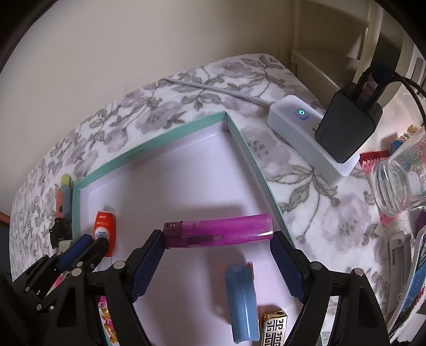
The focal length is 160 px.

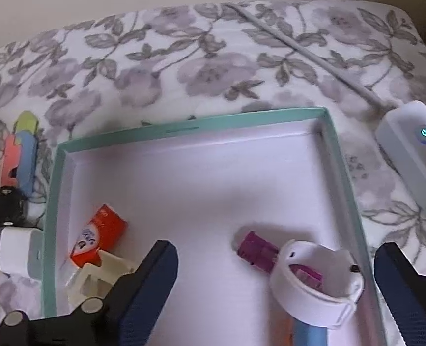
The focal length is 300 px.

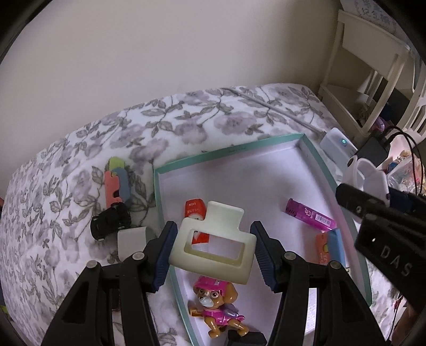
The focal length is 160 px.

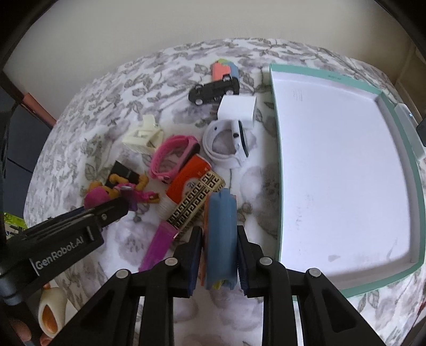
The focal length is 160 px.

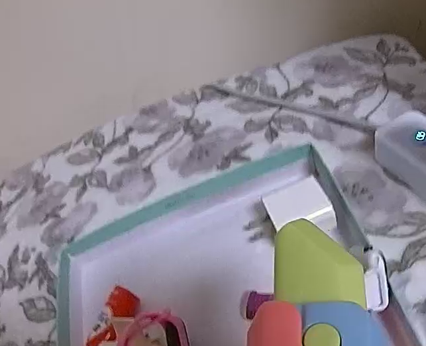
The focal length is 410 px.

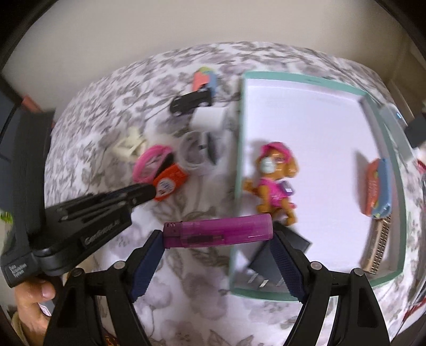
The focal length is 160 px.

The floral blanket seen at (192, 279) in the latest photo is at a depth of 16.5 cm.
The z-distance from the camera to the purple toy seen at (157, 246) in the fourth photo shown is 14.5 cm.
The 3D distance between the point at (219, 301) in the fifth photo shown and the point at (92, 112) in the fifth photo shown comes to 34.9 cm.
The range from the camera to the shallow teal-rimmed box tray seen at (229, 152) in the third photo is 21.9 cm.
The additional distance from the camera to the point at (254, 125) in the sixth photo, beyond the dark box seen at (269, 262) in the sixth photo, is 7.7 cm.
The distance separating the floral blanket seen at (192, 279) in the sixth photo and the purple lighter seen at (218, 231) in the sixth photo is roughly 9.9 cm.
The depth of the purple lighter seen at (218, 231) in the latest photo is 10.8 cm.
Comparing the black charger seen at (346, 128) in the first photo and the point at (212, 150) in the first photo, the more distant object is the point at (212, 150) in the first photo.
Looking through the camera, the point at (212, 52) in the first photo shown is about 26.6 cm away.
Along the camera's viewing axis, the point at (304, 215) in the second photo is 21.6 cm out.
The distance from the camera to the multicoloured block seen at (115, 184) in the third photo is 21.2 cm.
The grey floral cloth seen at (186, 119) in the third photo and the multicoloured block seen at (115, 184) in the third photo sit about 16.8 cm from each other.
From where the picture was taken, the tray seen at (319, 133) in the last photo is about 18.2 cm away.
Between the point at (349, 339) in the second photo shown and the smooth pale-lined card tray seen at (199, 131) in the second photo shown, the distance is 19.4 cm.
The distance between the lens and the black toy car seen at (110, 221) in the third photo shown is 17.9 cm.
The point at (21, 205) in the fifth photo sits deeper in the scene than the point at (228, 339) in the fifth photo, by 22.4 cm.
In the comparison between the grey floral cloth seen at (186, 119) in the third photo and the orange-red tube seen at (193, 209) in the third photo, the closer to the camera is the orange-red tube.
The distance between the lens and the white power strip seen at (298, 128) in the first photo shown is 14.9 cm.
